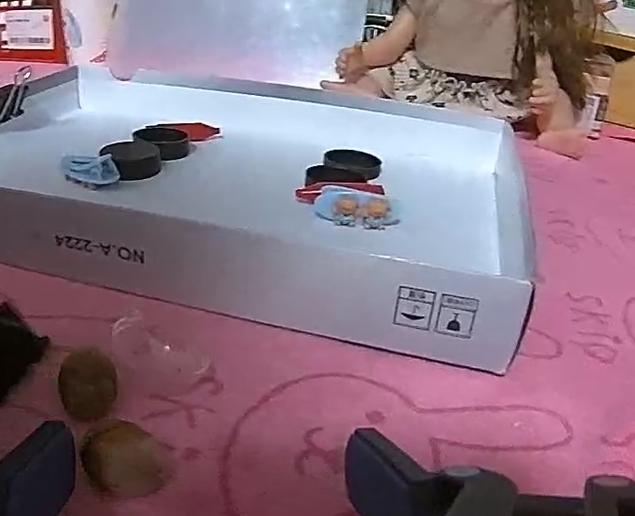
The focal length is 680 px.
> please estimate depth for the spot at 130,476
Spell it out.
One hundred fifty-six millimetres.
> Depth reading at the spot at 11,379? Spell it out.
One hundred seventy-four millimetres.
> What is the true 3D distance from the spot at 314,384 to the spot at 11,379? Spell it out.
Ninety-two millimetres.
